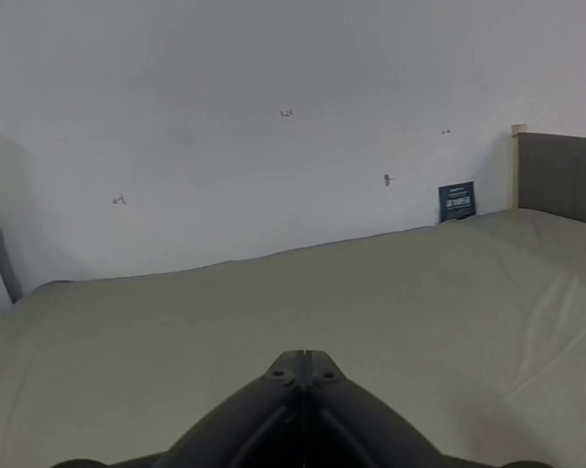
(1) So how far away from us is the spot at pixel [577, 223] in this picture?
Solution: About 772mm.
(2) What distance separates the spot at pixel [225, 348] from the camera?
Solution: About 621mm.
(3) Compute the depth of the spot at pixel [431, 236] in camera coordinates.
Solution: About 1014mm.
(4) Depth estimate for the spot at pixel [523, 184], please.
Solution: About 1068mm.
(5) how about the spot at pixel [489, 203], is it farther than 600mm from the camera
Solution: Yes.
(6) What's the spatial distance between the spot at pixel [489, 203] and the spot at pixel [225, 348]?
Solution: About 1197mm.
